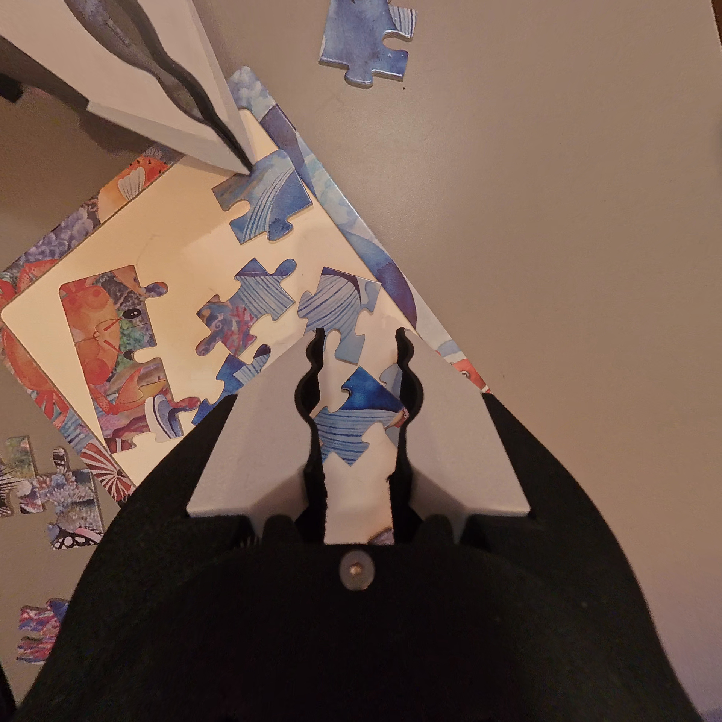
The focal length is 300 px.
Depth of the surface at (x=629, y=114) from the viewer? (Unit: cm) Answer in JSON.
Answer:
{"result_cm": 16.0}
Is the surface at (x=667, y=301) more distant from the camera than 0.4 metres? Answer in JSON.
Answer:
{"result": false}
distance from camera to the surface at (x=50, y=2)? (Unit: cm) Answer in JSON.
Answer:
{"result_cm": 9.5}
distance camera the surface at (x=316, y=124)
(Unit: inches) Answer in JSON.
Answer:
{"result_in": 6.5}
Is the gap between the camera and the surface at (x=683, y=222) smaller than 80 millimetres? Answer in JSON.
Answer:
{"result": false}
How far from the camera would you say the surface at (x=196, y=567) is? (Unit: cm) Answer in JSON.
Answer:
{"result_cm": 5.3}
